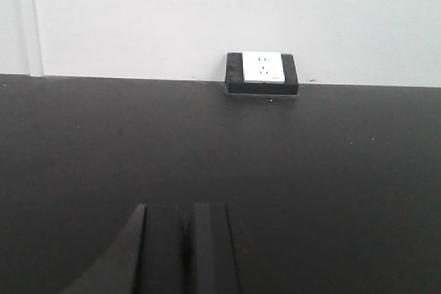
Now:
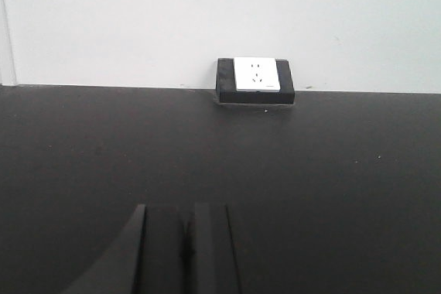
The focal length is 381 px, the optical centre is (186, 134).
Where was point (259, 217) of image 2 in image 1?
[261, 186]
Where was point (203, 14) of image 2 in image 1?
[214, 11]
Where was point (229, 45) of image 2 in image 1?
[238, 40]
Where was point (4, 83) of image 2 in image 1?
[32, 75]
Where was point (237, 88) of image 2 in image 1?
[245, 80]
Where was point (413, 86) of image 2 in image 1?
[411, 80]
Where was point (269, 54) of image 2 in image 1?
[275, 49]
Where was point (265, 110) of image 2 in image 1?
[271, 100]
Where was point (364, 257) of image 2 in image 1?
[349, 217]
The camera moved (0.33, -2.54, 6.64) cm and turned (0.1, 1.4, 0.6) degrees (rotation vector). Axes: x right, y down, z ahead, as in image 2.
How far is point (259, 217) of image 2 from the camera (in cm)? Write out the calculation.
Same point in image 1: (261, 186)
Lens distortion: small
Corrected for the turn = (261, 186) rotated by (-0.1, -1.4, -0.6) degrees = (252, 186)
Parallax in y = 186 - 217 = -31 px
Pixels from centre = 186 - 134 = 52 px
Depth = (focal length * move down - pixels from centre * move ahead) / parallax = (381 * (-2.54) - 52 * 6.64) / (-31) = (-967.74 - 345.28) / (-31) = -1313.02 / (-31) = 42.4 cm
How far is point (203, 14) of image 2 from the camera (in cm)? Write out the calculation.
Same point in image 1: (214, 11)
Lens distortion: small
Corrected for the turn = (214, 11) rotated by (-0.1, -1.4, -0.6) degrees = (203, 12)
Parallax in y = 12 - 14 = -2 px, too small to triangulate
Estimated depth ~ 76.2 cm
